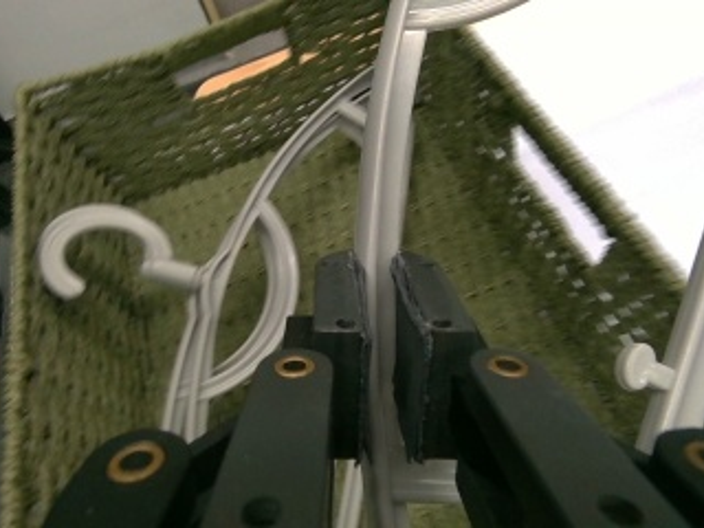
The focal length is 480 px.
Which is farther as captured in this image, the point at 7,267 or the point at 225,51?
the point at 7,267

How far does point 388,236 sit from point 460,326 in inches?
1.04

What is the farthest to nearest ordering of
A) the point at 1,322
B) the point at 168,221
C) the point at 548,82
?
the point at 1,322
the point at 548,82
the point at 168,221

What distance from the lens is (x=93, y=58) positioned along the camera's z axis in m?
1.208

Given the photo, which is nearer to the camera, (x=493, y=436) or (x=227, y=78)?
(x=493, y=436)

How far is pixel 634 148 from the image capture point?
0.343m

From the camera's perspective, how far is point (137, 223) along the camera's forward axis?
0.851ft

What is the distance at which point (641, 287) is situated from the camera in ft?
0.620

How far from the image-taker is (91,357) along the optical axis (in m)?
0.242

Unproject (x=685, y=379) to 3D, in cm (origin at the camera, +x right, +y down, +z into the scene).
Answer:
(6.7, 2.3, 9.9)

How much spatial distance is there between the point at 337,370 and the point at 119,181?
0.329 meters

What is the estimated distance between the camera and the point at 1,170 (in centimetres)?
117.7

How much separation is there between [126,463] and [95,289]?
252 millimetres

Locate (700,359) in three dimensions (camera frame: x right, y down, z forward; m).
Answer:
(0.070, 0.019, 0.099)

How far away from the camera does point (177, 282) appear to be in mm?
250

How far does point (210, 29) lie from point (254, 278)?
16.0cm

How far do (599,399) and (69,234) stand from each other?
0.961 feet

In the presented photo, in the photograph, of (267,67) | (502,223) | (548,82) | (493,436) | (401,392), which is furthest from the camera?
(548,82)

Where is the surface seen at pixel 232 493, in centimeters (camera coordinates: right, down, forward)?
(-1.3, 2.4, 4.9)

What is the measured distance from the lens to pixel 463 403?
75mm

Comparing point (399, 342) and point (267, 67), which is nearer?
point (399, 342)

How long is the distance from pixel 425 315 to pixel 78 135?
314 mm

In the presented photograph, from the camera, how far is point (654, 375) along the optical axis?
98 mm
